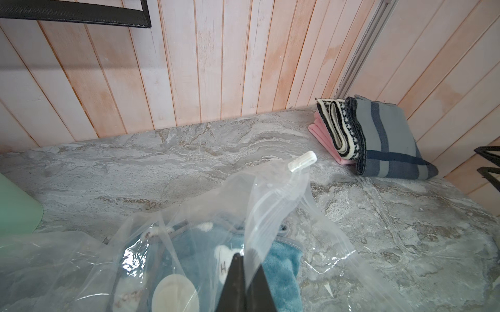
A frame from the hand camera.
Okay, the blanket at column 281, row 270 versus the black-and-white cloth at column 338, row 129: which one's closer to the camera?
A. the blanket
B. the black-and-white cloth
A. the blanket
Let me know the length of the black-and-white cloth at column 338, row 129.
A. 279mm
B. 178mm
B. 178mm
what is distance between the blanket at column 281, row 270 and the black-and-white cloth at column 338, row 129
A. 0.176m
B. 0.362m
B. 0.362m
